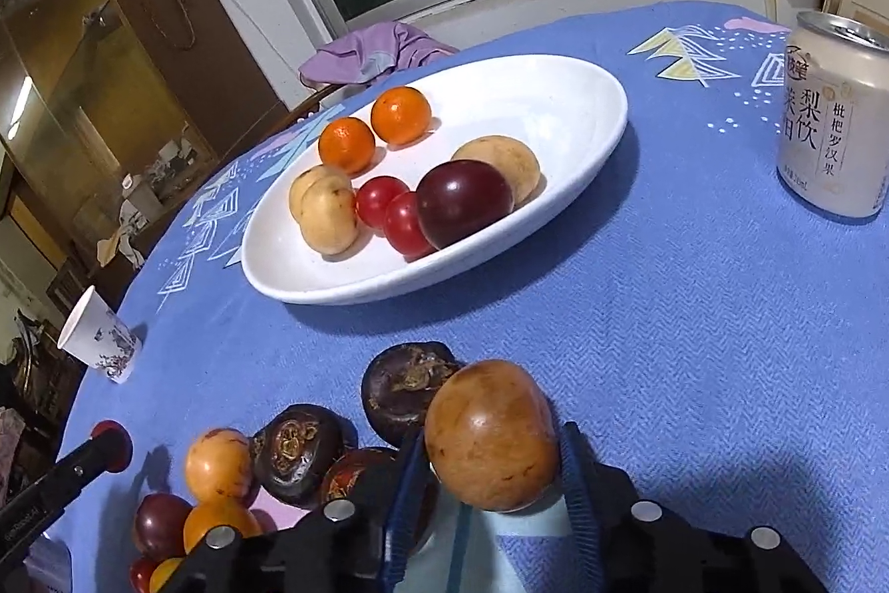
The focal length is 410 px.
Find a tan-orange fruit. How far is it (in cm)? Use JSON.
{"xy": [491, 434], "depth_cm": 10.1}
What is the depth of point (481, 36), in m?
1.025
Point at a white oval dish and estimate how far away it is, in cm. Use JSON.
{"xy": [579, 96], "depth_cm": 23.0}
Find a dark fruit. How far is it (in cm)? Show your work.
Pixel: (408, 384)
Edges: (373, 430), (429, 341)
Span in the image = √((429 - 373)² + (430 - 341)²) = 105 px
Physical span ≈ 3.8 cm
Distance = focal length × physical span / span in the image = 410 × 3.8 / 105 = 14.8 cm
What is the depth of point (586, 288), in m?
0.166
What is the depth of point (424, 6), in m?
1.029
